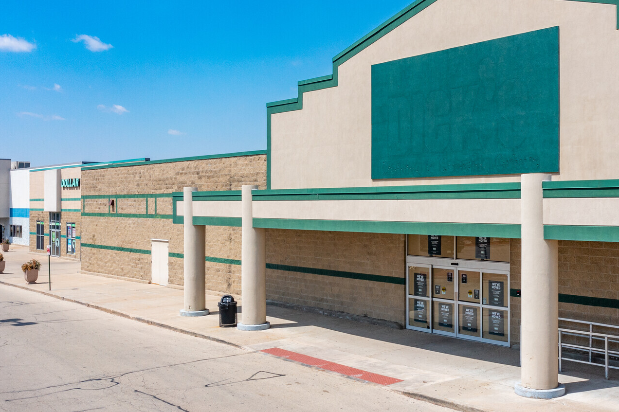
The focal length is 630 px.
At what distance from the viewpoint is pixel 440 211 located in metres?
13.4

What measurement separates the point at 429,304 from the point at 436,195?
18.3ft

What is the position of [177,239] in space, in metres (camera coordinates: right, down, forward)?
(-5.84, 1.47, 29.01)

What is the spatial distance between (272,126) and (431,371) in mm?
11859

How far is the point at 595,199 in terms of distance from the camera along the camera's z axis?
10596mm

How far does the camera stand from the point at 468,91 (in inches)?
633

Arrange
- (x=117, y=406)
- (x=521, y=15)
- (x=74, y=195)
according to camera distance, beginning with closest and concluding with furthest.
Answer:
(x=117, y=406)
(x=521, y=15)
(x=74, y=195)

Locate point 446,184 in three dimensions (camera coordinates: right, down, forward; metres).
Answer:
(3.11, -0.50, 13.99)

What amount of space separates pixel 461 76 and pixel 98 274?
2585 centimetres

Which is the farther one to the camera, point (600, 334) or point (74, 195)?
point (74, 195)

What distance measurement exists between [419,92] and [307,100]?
5000mm

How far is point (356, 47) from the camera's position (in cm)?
1953

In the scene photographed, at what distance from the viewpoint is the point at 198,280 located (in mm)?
21312

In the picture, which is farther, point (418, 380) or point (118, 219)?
point (118, 219)

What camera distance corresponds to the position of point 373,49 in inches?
747

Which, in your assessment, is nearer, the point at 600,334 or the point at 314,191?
the point at 600,334

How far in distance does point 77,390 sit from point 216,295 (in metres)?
13.0

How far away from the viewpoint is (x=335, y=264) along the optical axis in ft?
69.0

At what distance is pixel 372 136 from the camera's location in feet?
62.1

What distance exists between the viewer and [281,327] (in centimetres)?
1930

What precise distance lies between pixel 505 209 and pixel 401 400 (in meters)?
4.18

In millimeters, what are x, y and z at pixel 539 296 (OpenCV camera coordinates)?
(4303, 1695, 11488)

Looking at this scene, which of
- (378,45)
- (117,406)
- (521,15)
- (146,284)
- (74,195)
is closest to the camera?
(117,406)
